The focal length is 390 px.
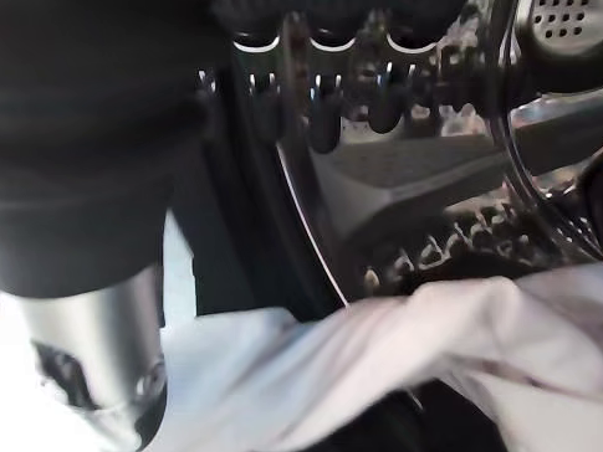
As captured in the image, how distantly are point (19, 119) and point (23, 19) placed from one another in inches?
0.49

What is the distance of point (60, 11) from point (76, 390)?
7.4cm

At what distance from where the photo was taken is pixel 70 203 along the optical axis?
0.058 metres

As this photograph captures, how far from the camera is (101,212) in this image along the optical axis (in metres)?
0.062

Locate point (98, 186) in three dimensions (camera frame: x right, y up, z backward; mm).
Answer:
(-31, 6, -59)

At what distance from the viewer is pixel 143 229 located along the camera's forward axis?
69mm

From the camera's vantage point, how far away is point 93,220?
0.062 meters

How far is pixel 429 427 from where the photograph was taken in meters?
0.173

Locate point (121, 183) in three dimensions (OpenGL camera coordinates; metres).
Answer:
(-0.029, 0.007, -0.061)

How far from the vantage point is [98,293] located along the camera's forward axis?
0.235 ft

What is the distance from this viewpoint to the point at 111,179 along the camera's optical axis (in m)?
0.059

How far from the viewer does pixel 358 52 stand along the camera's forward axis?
4.54 inches

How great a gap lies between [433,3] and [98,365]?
0.311ft

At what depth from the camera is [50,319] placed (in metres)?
0.071

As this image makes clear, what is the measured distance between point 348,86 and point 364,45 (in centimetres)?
1.4

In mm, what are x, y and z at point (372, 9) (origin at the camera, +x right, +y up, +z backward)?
(12, 37, -70)

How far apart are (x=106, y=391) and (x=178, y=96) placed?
0.065 meters
